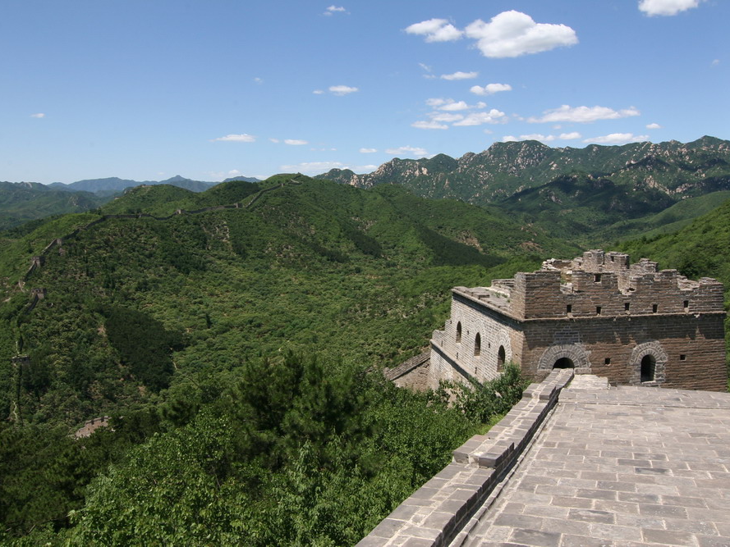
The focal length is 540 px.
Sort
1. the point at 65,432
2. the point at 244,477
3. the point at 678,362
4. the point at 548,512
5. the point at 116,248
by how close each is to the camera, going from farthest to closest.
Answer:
the point at 116,248 → the point at 65,432 → the point at 678,362 → the point at 244,477 → the point at 548,512

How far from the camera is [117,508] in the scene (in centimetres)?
862

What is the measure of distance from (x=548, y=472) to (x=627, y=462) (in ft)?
3.95

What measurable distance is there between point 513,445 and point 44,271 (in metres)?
55.3

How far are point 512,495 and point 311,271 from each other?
61595 mm

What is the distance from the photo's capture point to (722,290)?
572 inches

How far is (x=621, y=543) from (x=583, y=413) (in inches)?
209

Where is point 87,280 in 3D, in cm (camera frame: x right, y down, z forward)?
(-2717, 73, 5332)

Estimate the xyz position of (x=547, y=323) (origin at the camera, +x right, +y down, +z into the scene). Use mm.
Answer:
(4581, 1261, 13647)

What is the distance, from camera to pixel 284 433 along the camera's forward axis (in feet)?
47.0

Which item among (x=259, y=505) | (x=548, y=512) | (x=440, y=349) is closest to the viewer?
(x=548, y=512)

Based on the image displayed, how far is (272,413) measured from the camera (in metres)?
15.3

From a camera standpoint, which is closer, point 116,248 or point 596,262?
point 596,262

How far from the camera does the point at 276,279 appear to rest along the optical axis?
64.0 metres

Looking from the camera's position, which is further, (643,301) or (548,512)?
(643,301)

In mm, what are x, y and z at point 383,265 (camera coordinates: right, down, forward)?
(2591, -1116, 74679)

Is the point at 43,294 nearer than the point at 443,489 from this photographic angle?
No

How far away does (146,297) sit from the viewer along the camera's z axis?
55.7 m

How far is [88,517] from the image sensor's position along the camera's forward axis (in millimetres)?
7803

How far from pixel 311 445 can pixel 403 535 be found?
24.0 ft

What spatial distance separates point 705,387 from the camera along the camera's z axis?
14770mm

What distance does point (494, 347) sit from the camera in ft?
50.8

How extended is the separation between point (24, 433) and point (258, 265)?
4439 cm
